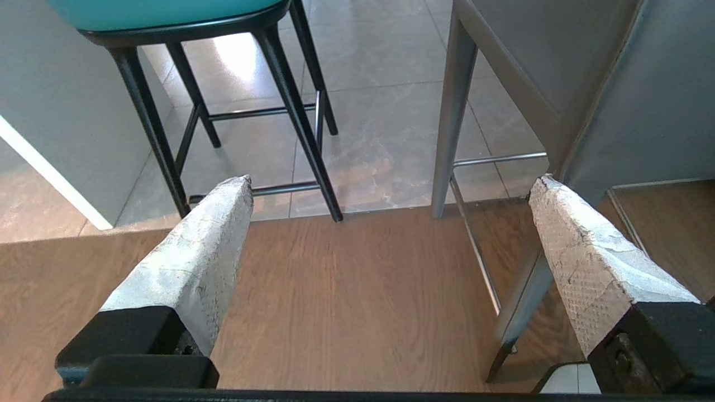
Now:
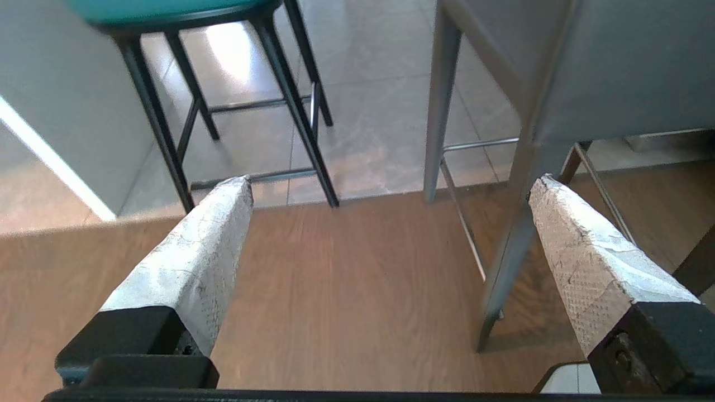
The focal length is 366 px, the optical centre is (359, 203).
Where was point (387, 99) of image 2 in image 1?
[394, 106]
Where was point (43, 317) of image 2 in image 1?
[34, 333]
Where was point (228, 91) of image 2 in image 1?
[231, 96]
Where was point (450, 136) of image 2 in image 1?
[460, 149]
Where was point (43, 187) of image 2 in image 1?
[39, 194]
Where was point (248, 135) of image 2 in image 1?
[250, 142]
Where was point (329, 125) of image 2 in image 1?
[334, 134]
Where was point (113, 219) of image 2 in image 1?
[109, 229]
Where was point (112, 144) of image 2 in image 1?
[109, 151]
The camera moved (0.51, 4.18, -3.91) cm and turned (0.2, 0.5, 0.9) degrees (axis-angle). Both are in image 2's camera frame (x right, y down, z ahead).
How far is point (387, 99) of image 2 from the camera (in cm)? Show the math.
Same point in image 1: (394, 106)
Lens distortion: small
Without the rotation = (394, 106) rotated by (-0.2, -0.5, -0.9) degrees = (389, 107)
Shift in y = 107 - 99 = 8 px, too small to triangulate
Depth by eye: about 134.4 cm
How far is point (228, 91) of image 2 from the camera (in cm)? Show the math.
Same point in image 1: (231, 96)
Lens distortion: small
Without the rotation = (231, 96) rotated by (-0.2, -0.5, -0.9) degrees = (226, 99)
Shift in y = 99 - 91 = 8 px, too small to triangulate
Depth by eye: about 147.8 cm
